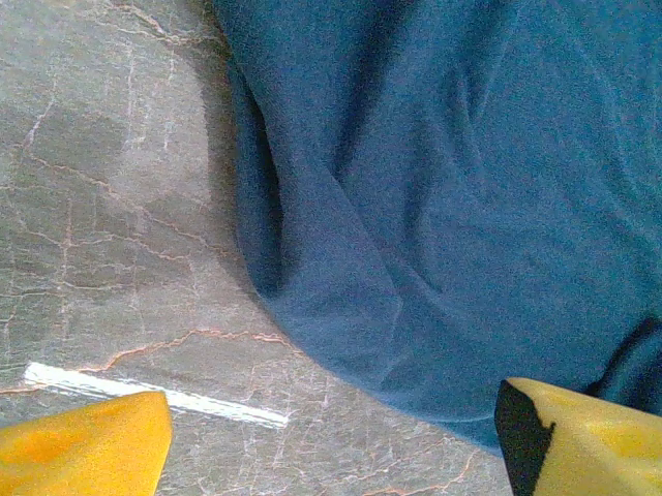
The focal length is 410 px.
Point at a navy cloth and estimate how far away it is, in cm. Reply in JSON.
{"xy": [449, 165], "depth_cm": 21.5}
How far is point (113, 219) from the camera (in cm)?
14.2
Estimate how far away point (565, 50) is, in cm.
24.6
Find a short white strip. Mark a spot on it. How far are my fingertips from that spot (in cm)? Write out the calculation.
Where the fingertips would meet: at (331, 399), depth ≈ 9.4 cm
Short white strip: at (67, 381), depth ≈ 14.4 cm
Forward = object depth - fingertip depth = 14.4 - 9.4 = 5.0 cm
Right of the fingertips ≈ -9.4 cm
Down from the fingertips ≈ 1.3 cm
Straight-line distance = sqrt(forward^2 + right^2 + down^2) = sqrt(5.0^2 + (-9.4)^2 + 1.3^2) = 10.7 cm
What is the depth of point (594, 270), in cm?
31.5
